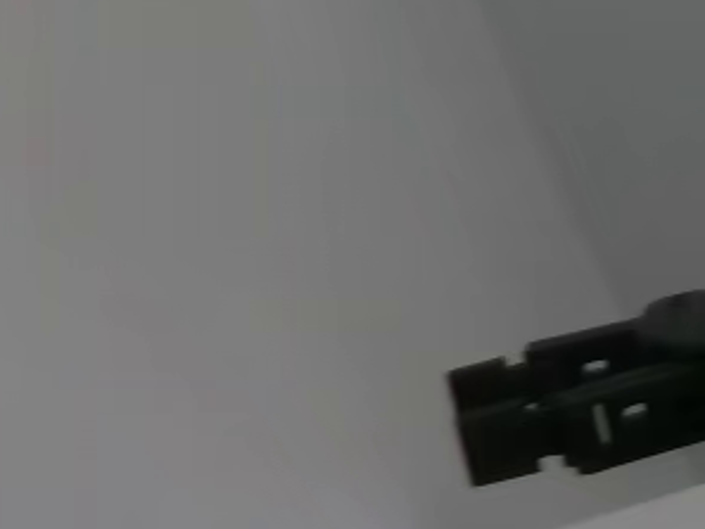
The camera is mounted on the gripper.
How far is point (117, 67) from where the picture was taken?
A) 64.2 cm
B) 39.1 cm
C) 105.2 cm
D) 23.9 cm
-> A) 64.2 cm
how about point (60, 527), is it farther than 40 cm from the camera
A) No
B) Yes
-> B) Yes
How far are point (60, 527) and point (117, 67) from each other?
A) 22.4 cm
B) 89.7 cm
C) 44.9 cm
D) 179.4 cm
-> A) 22.4 cm
